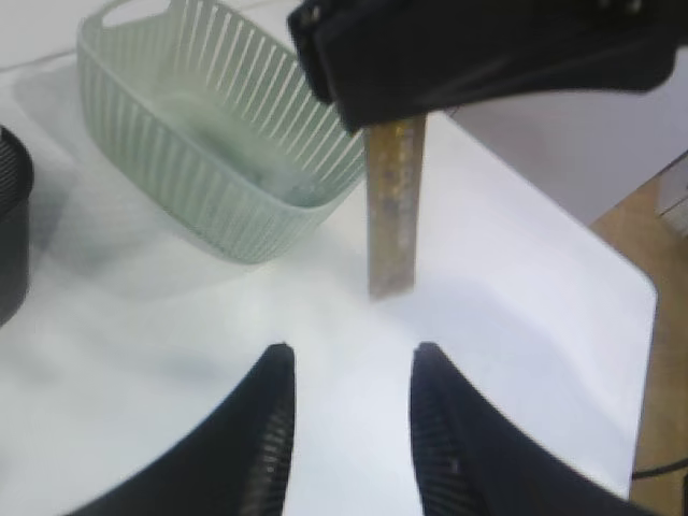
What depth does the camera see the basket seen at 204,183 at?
approximately 350 millimetres
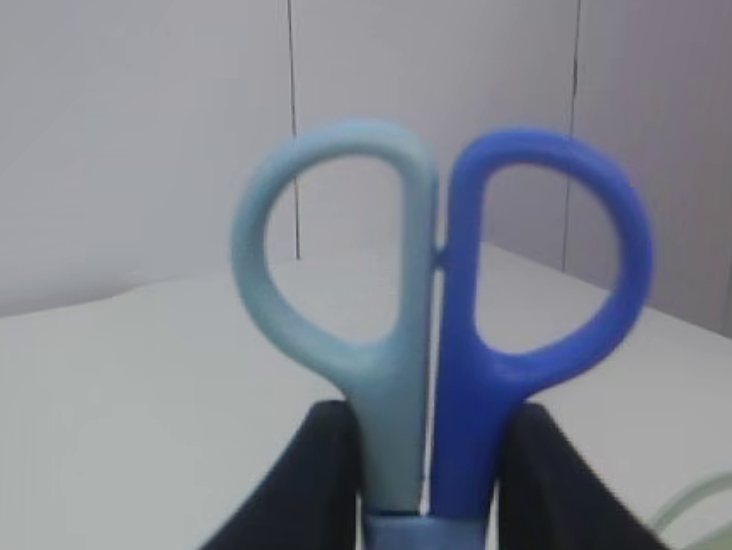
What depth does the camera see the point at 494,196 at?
approximately 1035 millimetres
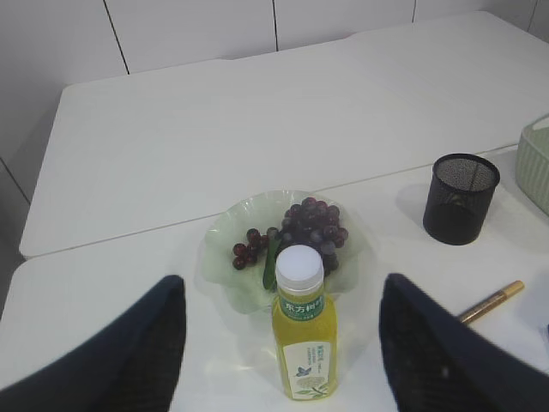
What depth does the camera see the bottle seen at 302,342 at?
approximately 380 millimetres
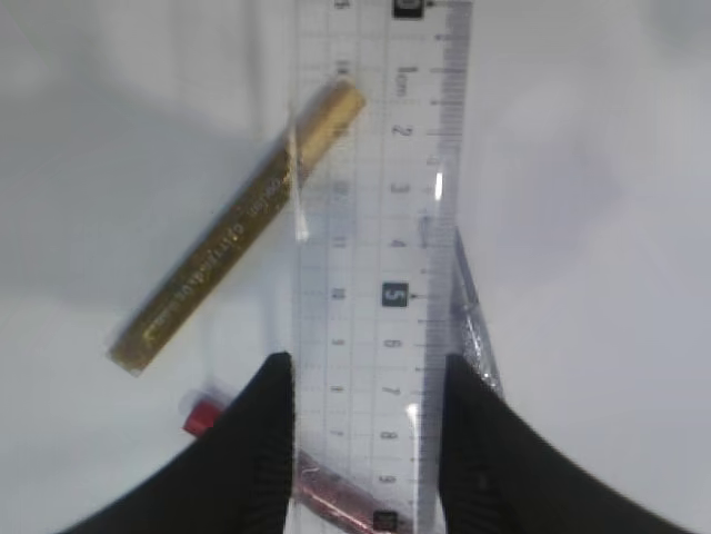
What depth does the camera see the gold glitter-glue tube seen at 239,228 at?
approximately 194 millimetres
